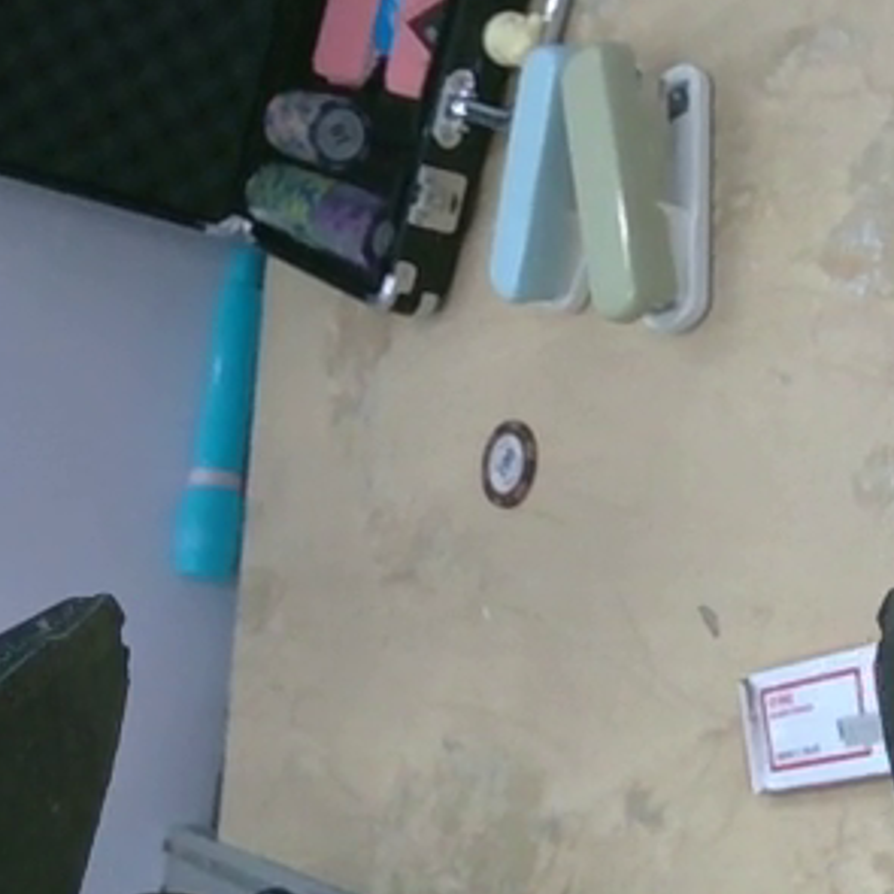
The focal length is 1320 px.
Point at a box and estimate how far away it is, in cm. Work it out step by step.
Position in the image: (813, 743)
Edges: (806, 663), (822, 783)
Apparent size = sqrt((822 - 806)^2 + (783 - 663)^2) = 121 px
Actual size ≈ 3.7 cm
Distance = focal length * actual size / apparent size = 1320 * 3.7 / 121 = 40.4 cm
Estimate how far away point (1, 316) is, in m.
0.827
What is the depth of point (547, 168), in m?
0.525
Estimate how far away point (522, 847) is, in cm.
55.1
